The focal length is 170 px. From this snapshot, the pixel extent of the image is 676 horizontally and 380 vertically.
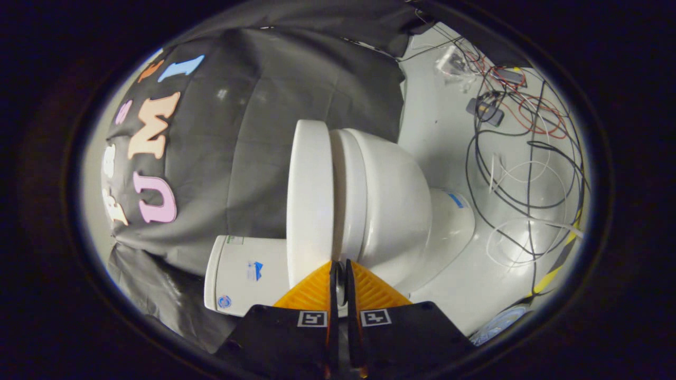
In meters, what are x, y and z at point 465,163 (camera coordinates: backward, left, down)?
(-0.402, -0.356, -0.110)

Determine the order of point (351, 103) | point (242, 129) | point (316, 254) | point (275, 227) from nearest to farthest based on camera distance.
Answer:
point (316, 254) → point (242, 129) → point (351, 103) → point (275, 227)

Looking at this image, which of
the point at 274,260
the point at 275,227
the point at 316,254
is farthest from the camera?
the point at 275,227

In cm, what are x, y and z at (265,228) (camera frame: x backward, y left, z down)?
(-71.2, 34.5, 16.1)

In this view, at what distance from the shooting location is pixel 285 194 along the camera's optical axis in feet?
2.284

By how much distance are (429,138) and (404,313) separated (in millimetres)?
638

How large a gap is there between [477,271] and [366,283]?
41.1cm

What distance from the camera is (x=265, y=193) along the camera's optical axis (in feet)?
2.189

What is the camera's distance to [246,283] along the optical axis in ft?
1.218

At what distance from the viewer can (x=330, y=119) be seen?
0.645 metres

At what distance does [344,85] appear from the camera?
603 millimetres

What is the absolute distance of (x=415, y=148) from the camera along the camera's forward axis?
611mm

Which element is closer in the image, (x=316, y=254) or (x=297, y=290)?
(x=297, y=290)

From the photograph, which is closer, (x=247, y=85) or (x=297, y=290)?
(x=297, y=290)

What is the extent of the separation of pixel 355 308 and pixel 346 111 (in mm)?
752

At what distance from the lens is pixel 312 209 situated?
137 millimetres

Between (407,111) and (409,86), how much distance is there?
6.69 inches

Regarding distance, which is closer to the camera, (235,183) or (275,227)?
(235,183)

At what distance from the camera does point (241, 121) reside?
1.778 feet

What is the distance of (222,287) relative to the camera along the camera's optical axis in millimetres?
321

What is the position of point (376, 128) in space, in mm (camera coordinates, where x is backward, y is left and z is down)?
(-701, -148, -348)

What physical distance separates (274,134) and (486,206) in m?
0.757

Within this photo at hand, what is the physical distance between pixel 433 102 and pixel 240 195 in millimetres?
887
